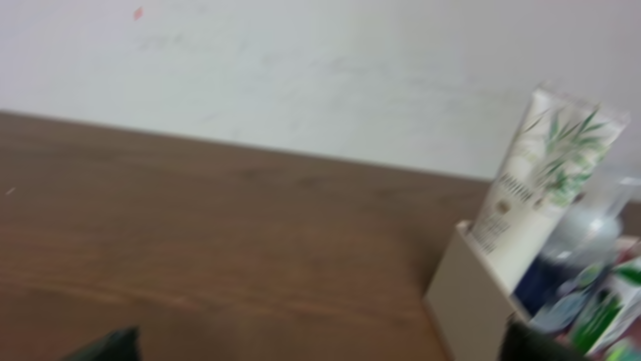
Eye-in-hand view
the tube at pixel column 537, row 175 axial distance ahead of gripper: 17 centimetres
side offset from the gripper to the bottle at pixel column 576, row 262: right by 21 centimetres
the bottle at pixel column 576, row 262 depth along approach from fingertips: 18 centimetres
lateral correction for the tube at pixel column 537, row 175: right by 15 centimetres
